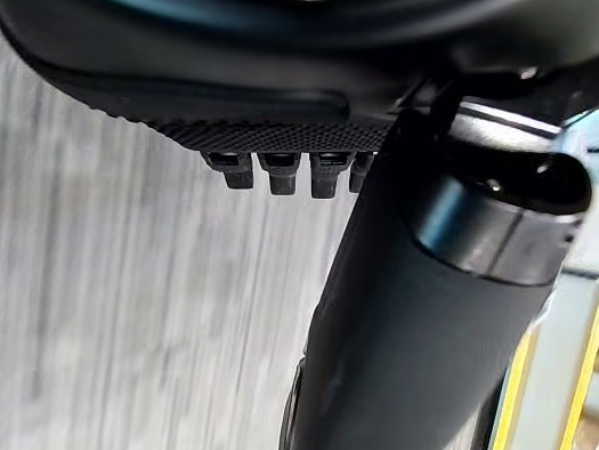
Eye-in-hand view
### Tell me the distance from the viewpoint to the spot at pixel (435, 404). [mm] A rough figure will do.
66

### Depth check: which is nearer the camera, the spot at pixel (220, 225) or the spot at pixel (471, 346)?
spot at pixel (471, 346)

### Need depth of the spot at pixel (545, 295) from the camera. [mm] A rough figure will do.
58

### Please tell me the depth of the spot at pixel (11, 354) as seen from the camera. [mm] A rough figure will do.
576

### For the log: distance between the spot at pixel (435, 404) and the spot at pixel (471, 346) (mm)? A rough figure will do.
15

